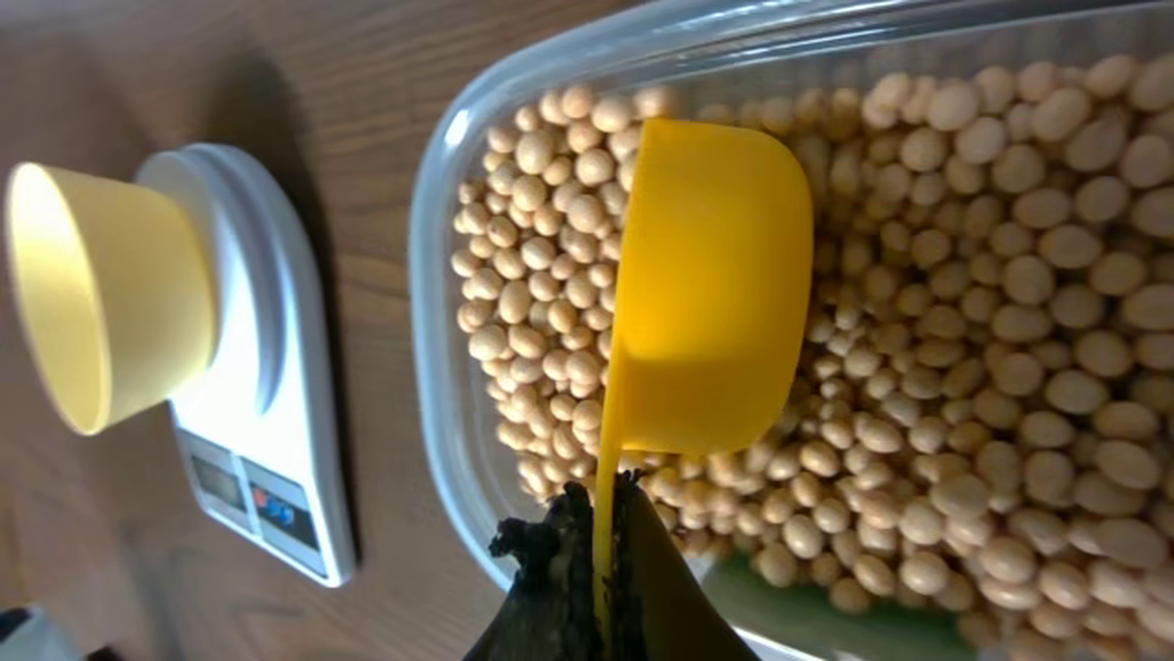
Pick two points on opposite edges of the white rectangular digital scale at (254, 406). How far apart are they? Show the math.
True span ≈ 21.9 cm
Edges: (214, 145), (278, 557)
Span in pixels = √((278 - 214)² + (557 - 145)²) = 417 px
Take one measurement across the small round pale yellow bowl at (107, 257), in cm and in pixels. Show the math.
True span ≈ 10.0 cm
Edges: (83, 174), (145, 408)
Span in pixels = √((145 - 83)² + (408 - 174)²) = 242 px
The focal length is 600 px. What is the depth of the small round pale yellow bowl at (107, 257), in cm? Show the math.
Distance = focal length · true span / span in pixels = 600 · 10.0 / 242 = 24.8 cm
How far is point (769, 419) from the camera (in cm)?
10.5
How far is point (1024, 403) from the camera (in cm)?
9.2
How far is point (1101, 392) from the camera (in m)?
0.09
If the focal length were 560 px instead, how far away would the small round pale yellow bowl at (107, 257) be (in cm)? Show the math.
Distance = focal length · true span / span in pixels = 560 · 10.0 / 242 = 23.1 cm
